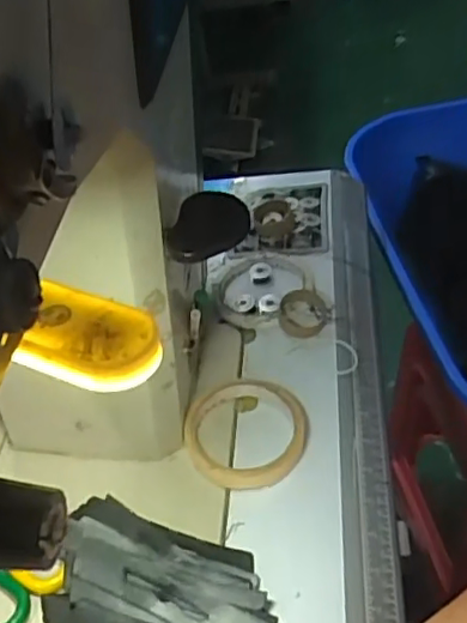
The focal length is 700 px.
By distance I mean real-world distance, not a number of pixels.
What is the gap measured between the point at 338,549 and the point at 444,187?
2.062 ft

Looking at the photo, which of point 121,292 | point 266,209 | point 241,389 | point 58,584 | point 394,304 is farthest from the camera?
point 394,304

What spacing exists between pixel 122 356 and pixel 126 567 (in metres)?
0.276

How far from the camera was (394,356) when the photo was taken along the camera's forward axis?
0.974 metres

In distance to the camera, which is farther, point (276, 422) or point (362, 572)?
point (276, 422)

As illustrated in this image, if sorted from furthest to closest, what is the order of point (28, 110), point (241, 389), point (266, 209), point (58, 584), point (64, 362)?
1. point (266, 209)
2. point (241, 389)
3. point (58, 584)
4. point (64, 362)
5. point (28, 110)

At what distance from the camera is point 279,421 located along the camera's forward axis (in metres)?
0.545

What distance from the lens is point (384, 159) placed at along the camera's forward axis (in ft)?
3.158

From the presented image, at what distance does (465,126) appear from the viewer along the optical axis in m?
0.985

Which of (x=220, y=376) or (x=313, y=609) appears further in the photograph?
(x=220, y=376)

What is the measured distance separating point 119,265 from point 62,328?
164mm

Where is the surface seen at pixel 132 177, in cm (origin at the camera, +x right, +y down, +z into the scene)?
(-5.2, -6.9, 35.4)

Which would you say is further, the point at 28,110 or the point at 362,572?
the point at 362,572

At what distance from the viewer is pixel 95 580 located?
1.468ft

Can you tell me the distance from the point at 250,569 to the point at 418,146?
69.1 centimetres

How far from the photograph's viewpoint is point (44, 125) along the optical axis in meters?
0.200

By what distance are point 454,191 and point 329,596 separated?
2.166 feet

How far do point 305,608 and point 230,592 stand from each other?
0.048 meters

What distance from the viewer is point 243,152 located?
206.0 centimetres

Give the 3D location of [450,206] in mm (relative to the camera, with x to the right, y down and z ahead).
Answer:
(292, -142, 955)

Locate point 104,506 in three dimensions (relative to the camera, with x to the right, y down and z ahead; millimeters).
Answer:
(-90, 136, 491)

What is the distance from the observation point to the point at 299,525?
488mm

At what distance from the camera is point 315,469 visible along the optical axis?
20.35 inches
